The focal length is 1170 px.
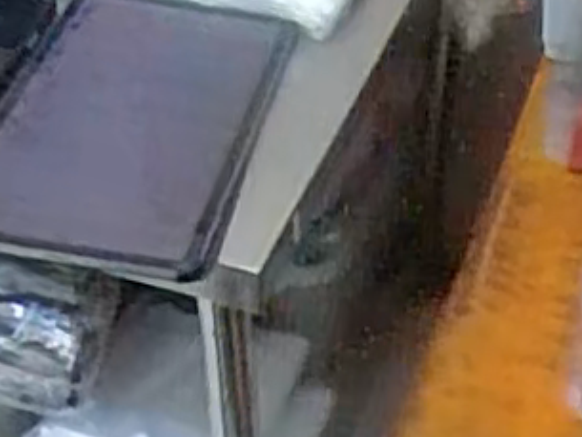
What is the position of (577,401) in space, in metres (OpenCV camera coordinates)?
(0.168, 0.108, 0.679)

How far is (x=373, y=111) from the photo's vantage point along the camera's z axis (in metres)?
1.232

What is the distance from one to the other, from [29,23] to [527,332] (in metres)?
0.498

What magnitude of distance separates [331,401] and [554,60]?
77.1 centimetres

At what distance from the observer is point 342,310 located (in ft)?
4.758

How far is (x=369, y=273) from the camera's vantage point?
1.396m

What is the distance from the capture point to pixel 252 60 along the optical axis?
939 mm

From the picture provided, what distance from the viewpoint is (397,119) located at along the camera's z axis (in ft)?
4.046

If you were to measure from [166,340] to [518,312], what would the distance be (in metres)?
0.779

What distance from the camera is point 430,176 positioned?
127.0 centimetres

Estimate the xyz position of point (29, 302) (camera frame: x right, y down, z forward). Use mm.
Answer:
(-253, 80, 1235)

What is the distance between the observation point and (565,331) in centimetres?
70.3

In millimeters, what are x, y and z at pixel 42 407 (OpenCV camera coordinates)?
(-237, 183, 1232)

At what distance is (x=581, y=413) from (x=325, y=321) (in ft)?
2.650

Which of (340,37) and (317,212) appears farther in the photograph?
(317,212)

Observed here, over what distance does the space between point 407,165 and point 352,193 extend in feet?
0.261

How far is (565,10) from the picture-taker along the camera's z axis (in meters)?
0.850

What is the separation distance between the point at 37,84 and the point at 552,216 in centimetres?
46.8

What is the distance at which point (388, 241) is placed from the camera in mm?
1359
